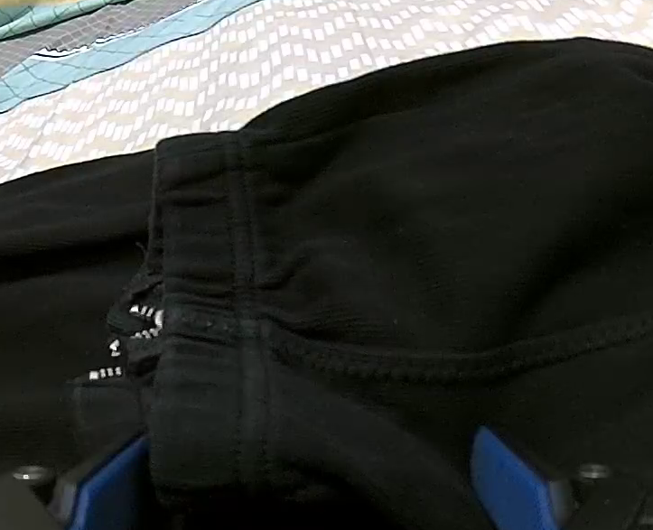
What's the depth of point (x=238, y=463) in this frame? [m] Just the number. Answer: 0.125
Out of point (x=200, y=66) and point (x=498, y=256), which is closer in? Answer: point (x=498, y=256)
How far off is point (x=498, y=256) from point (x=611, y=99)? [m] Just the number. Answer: 0.068
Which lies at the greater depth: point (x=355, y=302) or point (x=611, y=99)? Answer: point (x=611, y=99)
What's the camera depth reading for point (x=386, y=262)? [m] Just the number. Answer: 0.174
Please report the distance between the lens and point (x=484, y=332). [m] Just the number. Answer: 0.154
